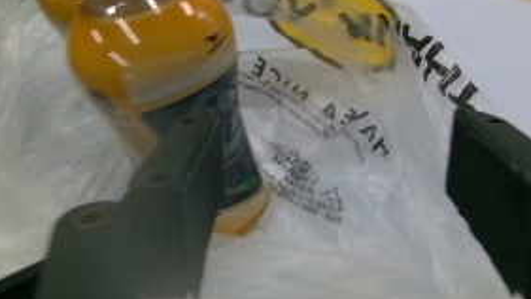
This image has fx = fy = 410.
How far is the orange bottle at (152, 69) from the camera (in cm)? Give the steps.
True size ≈ 5.5 cm
Opposite edges: (101, 105), (229, 17)
Size in the image = √((229 - 101)² + (105 - 17)²) = 155 px
Depth = focal length × true size / size in the image = 410 × 5.5 / 155 = 14.5 cm
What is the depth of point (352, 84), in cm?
27.6
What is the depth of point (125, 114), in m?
0.145
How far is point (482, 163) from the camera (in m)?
0.085
